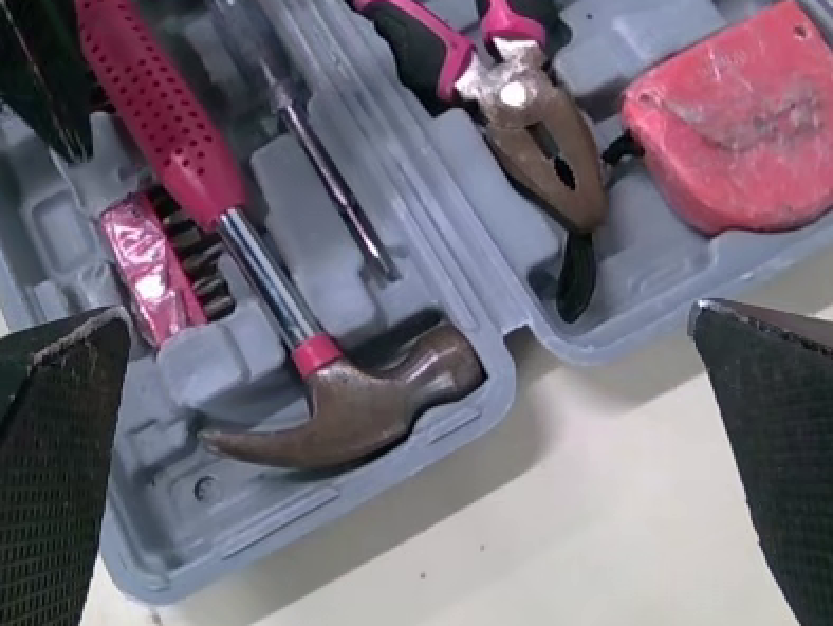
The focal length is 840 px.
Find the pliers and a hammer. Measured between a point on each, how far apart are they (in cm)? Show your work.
Pliers: pixel (538, 132), depth ≈ 23.6 cm
Hammer: pixel (364, 411), depth ≈ 21.9 cm
Offset across the image ≈ 9.1 cm
Depth offset = 23.6 − 21.9 = 1.7 cm
Straight-line distance = √(offset across the image² + depth offset²) = √(9.1² + 1.7²) = 9.3 cm
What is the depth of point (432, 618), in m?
0.217
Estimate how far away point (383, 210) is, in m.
0.238
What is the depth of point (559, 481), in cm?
22.2
